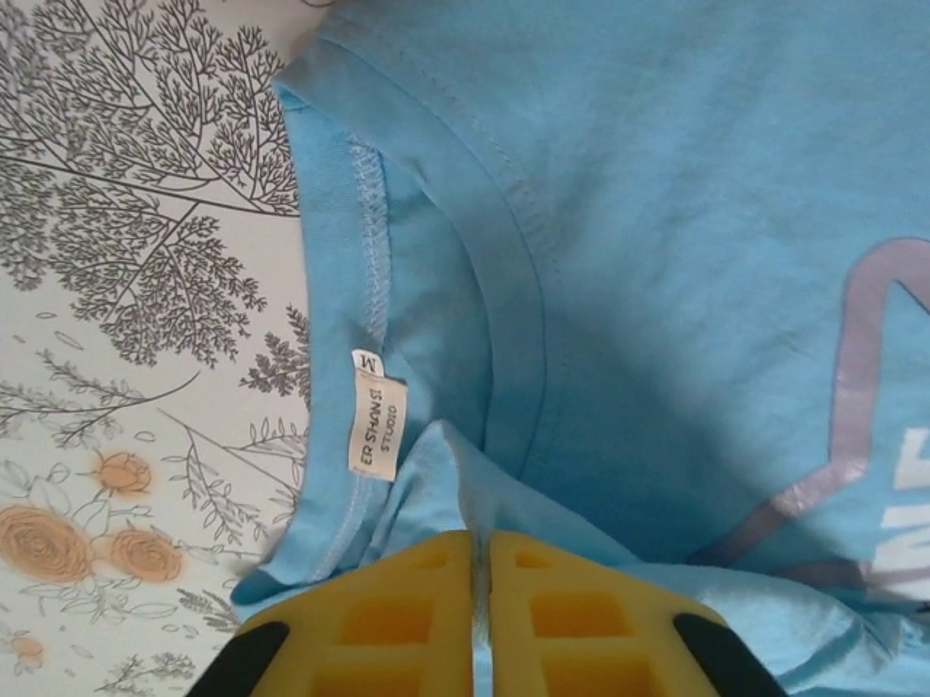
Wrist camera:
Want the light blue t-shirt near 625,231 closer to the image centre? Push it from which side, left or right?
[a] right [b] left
a
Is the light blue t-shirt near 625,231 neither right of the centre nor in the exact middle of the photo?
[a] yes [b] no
b
